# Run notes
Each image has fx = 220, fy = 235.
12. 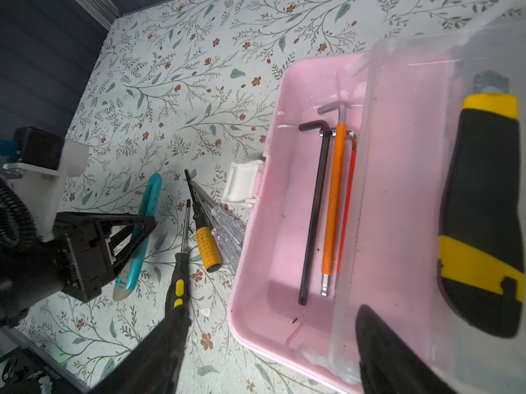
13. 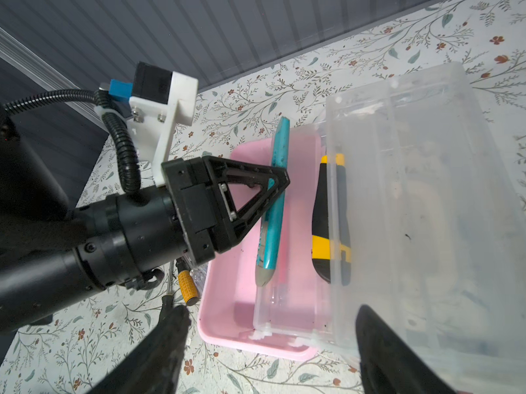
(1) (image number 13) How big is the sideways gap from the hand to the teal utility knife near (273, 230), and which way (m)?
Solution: It comes to 0.003 metres to the right.
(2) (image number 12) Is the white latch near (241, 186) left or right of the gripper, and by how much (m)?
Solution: Estimate: 0.032 metres to the left.
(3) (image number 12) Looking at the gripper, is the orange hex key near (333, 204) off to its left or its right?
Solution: Right, as far as I can tell.
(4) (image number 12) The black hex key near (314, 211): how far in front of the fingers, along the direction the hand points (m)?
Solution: Estimated 0.151 metres.
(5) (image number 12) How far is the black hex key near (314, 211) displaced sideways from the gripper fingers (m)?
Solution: That's 0.050 metres to the right.
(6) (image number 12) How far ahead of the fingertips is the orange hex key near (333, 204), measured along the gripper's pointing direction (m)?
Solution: The orange hex key near (333, 204) is 0.147 metres ahead.
